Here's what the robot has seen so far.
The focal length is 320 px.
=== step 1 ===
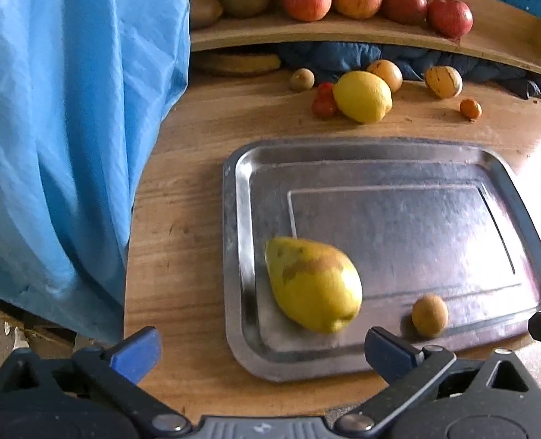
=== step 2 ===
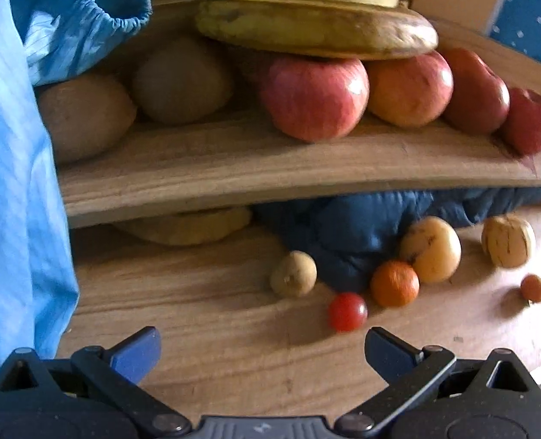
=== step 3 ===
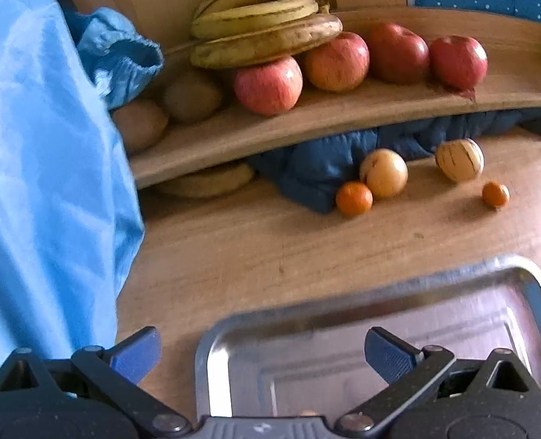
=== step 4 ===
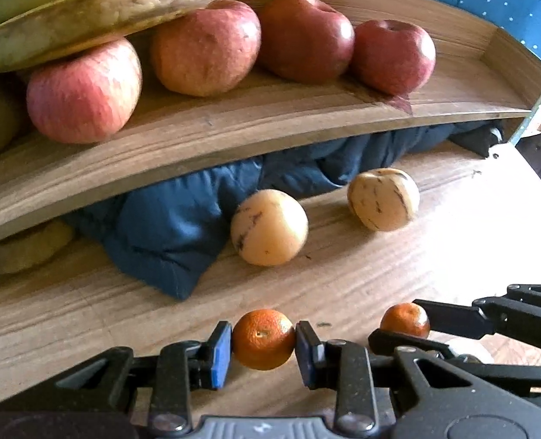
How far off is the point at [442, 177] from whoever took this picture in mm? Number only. 285
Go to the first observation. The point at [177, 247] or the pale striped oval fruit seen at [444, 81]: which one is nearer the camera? point at [177, 247]
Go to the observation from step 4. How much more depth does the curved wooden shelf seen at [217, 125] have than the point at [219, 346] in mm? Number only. 67
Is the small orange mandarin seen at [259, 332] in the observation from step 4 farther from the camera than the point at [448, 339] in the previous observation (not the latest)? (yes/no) No.
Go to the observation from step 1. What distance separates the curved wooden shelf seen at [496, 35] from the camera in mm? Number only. 392
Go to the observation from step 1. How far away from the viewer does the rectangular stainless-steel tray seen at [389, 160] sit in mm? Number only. 297
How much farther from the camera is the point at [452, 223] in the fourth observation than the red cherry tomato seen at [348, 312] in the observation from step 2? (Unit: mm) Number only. 73
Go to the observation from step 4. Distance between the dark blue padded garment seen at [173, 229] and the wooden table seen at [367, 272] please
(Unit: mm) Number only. 132
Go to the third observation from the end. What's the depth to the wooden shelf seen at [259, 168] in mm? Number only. 173
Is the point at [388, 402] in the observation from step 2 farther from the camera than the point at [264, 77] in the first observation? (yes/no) No.
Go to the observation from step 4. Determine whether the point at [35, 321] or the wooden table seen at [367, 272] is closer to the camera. point at [35, 321]
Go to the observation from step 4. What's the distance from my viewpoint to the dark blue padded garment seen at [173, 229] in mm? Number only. 175
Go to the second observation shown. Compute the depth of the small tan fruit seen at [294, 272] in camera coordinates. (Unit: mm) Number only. 187
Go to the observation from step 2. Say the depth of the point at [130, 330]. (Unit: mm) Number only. 177
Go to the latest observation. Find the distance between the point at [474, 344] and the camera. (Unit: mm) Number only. 179
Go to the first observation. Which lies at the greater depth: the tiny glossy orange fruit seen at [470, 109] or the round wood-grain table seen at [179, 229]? tiny glossy orange fruit
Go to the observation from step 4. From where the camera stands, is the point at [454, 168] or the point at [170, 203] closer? point at [170, 203]
